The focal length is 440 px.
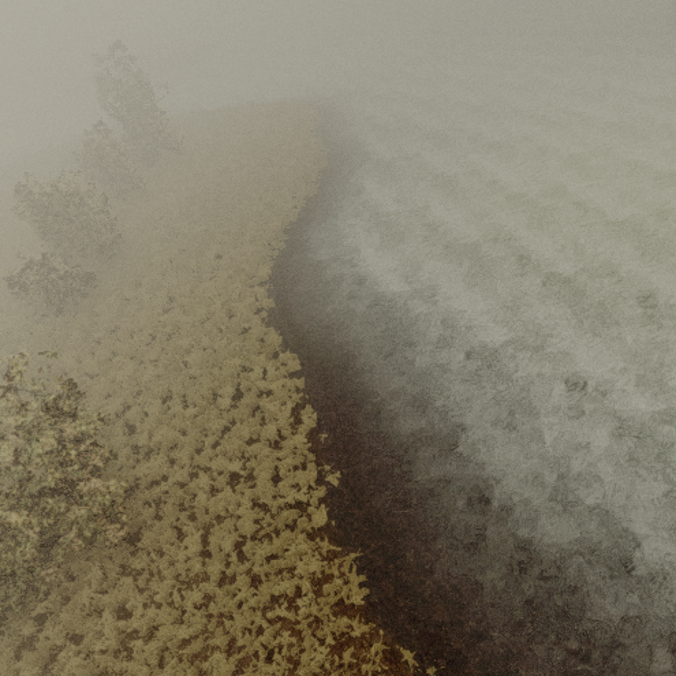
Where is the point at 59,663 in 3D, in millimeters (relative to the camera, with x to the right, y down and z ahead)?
(-6626, 7792, 10683)

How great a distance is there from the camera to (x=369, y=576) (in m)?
10.6

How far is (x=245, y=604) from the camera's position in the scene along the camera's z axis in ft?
34.4

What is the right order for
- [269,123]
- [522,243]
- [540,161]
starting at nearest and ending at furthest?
[522,243] < [540,161] < [269,123]

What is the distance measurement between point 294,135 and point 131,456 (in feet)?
90.4

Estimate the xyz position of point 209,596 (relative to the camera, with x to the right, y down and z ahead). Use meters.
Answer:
(-3.24, 6.60, 11.18)

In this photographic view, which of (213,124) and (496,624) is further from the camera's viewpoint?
(213,124)

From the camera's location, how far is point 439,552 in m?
10.7

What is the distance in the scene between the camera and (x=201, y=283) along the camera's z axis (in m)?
21.6

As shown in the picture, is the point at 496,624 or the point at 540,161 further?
the point at 540,161

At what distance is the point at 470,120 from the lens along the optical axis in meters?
31.3

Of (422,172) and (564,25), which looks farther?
(564,25)

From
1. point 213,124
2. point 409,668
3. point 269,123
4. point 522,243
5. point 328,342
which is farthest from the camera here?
point 213,124

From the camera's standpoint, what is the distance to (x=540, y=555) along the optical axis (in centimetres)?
1017

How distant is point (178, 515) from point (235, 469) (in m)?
2.00

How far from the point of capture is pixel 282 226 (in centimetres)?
2455

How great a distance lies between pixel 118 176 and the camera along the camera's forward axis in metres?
30.0

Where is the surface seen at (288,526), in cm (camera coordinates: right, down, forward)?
(-133, 523, 1205)

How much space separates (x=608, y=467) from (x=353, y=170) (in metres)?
23.3

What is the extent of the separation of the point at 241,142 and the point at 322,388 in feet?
89.5

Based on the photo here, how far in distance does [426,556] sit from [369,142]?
28439 millimetres
